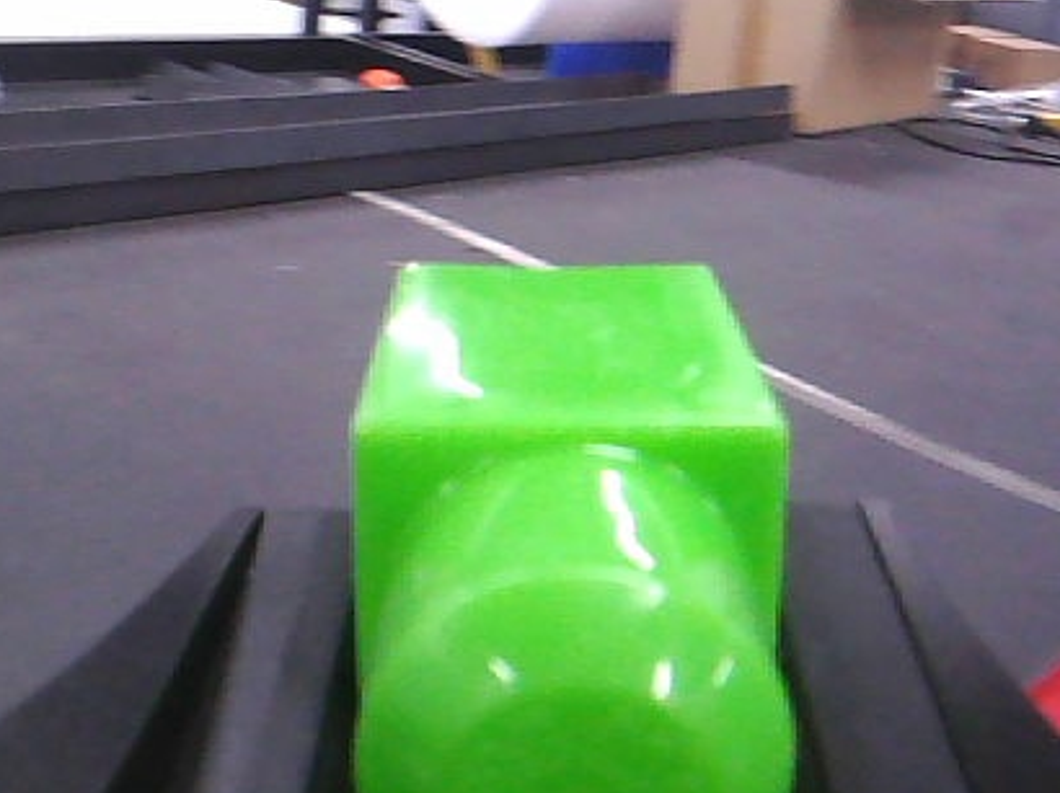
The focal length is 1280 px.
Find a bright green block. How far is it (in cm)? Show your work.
Position in the image: (575, 445)
Opposite edges: (358, 585), (779, 585)
Span in the image = 779 - 358 = 421 px
Real span ≈ 3.2 cm
Distance = focal length · real span / span in the image = 1280 · 3.2 / 421 = 9.7 cm
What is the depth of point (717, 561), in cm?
9.2
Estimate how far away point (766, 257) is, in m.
1.212
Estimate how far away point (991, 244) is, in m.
1.283
